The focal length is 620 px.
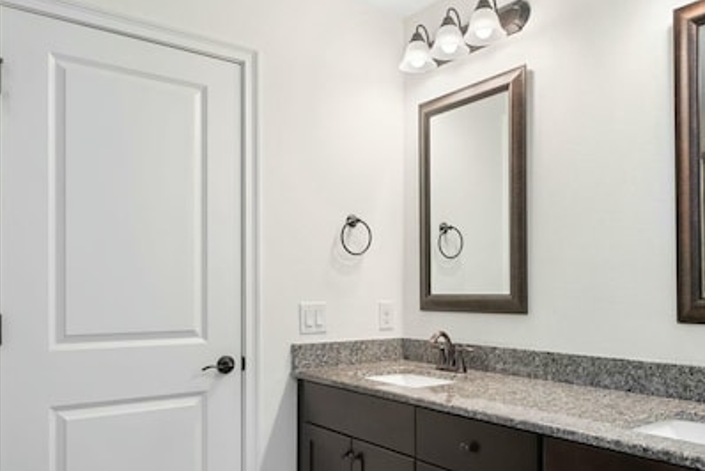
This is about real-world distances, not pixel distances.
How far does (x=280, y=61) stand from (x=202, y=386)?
4.15ft

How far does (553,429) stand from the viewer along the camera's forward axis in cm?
139

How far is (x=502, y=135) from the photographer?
232 cm

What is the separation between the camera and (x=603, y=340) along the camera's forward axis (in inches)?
75.2

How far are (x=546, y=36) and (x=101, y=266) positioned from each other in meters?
1.69

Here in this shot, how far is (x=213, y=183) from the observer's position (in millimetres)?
2302

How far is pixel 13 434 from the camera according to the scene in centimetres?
190

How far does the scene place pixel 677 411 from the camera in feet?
5.07

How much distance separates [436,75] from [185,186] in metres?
1.14

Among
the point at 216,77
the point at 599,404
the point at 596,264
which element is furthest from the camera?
the point at 216,77

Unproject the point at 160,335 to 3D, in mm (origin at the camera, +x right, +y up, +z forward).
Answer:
(-655, -347, 2163)

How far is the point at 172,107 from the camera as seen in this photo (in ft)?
7.38

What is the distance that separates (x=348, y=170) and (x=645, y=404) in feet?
4.86

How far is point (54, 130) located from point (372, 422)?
1.36 meters

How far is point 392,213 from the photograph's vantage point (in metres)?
2.74

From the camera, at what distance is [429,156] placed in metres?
2.65

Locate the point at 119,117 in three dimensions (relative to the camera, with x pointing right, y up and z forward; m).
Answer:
(-0.76, 0.38, 2.15)

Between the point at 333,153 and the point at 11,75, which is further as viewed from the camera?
the point at 333,153

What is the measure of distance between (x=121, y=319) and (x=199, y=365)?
0.31 m

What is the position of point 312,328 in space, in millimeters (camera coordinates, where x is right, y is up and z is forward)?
(-156, -374, 2475)

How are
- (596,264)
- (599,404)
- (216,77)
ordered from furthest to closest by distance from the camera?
(216,77)
(596,264)
(599,404)

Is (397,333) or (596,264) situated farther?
(397,333)

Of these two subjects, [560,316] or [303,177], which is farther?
[303,177]
